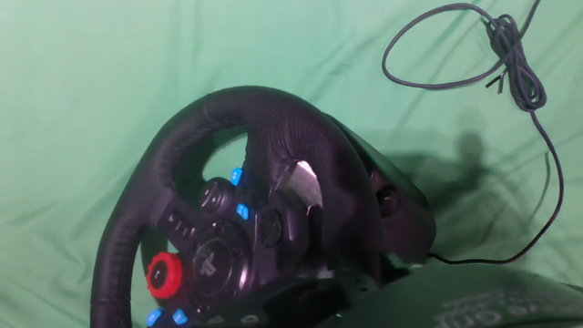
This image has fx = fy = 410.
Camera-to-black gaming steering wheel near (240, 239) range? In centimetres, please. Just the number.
30.5
